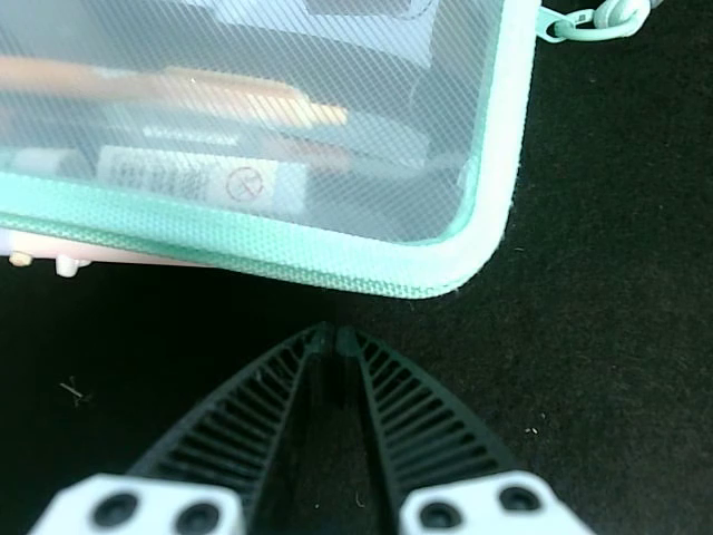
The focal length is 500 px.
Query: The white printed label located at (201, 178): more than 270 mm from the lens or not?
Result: No
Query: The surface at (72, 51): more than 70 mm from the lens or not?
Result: Yes
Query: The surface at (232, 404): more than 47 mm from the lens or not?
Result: Yes
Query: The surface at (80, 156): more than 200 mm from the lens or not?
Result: No
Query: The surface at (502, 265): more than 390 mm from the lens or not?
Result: No
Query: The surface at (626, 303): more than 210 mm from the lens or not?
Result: No
